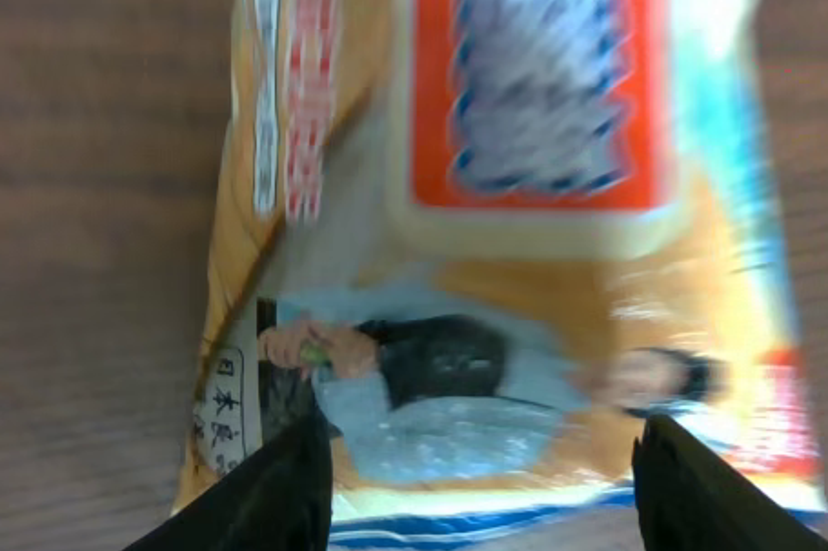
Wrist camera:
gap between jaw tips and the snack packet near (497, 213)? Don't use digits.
four centimetres
